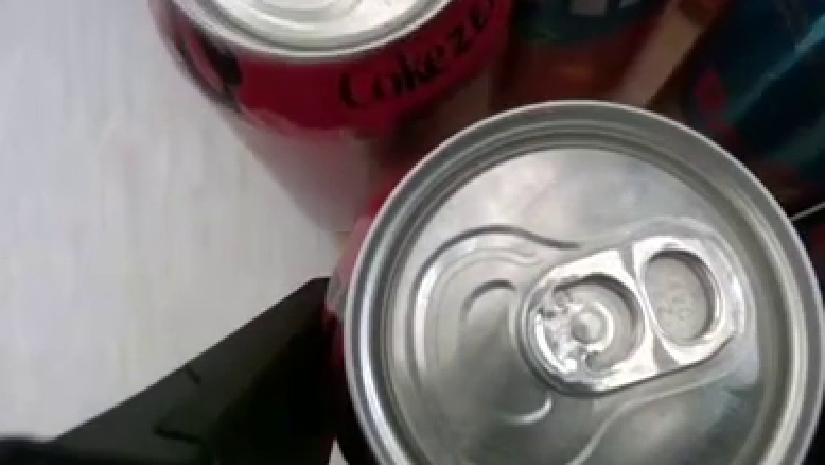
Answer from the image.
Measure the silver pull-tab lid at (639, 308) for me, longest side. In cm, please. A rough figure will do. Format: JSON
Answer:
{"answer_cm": 3}
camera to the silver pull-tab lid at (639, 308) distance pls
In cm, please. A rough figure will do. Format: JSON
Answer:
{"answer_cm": 8}
